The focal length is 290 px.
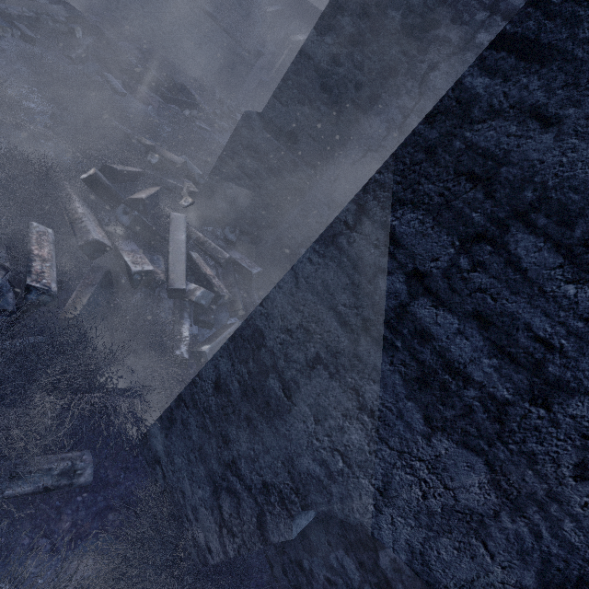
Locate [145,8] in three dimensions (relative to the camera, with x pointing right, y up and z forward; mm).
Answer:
(-6352, 12212, 12586)

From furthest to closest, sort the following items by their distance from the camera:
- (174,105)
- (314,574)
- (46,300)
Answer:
(174,105) → (46,300) → (314,574)

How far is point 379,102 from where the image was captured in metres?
4.05

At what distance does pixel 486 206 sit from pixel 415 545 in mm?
1402

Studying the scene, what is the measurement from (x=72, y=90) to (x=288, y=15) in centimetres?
2144

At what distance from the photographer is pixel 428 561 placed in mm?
1195

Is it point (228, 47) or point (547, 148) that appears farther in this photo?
point (228, 47)

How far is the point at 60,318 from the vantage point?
8.86 ft

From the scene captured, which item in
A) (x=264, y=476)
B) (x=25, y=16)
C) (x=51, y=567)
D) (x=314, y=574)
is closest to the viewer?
(x=264, y=476)

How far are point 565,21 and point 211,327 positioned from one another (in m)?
3.91

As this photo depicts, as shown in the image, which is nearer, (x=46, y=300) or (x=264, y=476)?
(x=264, y=476)

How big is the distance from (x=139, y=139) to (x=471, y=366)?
6482 mm

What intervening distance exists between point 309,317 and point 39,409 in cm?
203

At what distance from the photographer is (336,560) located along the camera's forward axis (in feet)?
7.44

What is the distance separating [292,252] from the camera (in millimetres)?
4871

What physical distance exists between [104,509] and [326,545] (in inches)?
67.8

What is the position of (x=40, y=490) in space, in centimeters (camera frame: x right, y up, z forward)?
(-166, -128, 192)

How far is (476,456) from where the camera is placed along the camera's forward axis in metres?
1.11

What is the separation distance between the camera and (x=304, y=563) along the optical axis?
96.1 inches

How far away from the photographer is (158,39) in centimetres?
1356

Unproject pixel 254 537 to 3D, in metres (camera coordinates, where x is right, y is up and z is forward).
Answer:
(-0.24, -1.46, 1.77)

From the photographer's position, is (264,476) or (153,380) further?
(153,380)

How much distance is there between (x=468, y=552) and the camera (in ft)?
3.65
